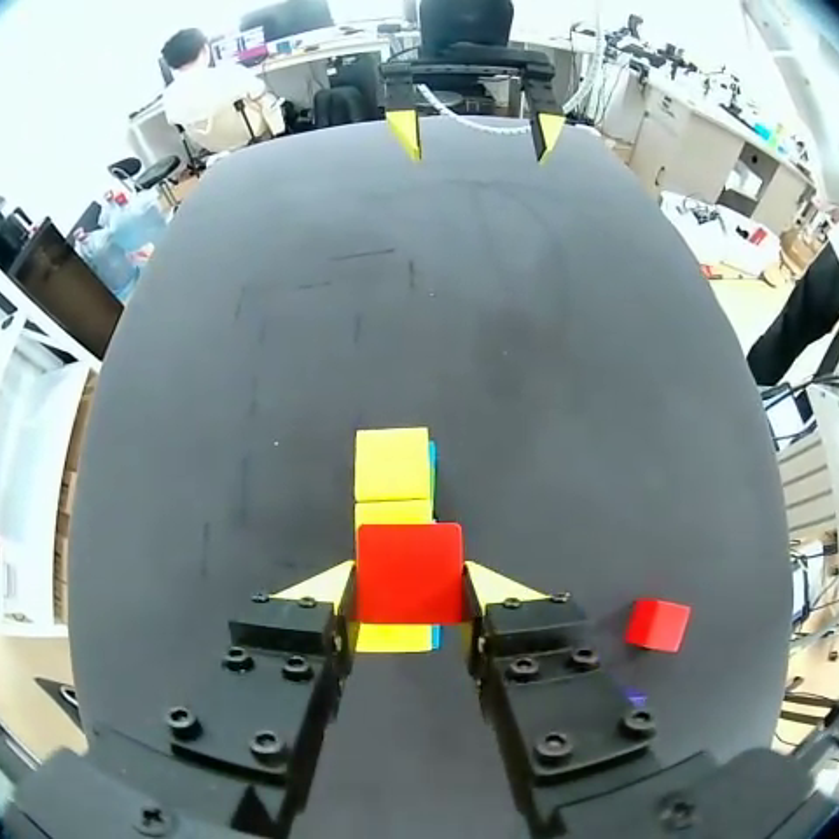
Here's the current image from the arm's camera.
- How much is the width of the yellow cube at column 394, row 455?
- ~1.2in
- Please report the distance between the lens and the red cube at column 658, row 624.
- ~6.4in
- What depth does the camera see the yellow cube at column 394, row 455 at?
- ~5.9in
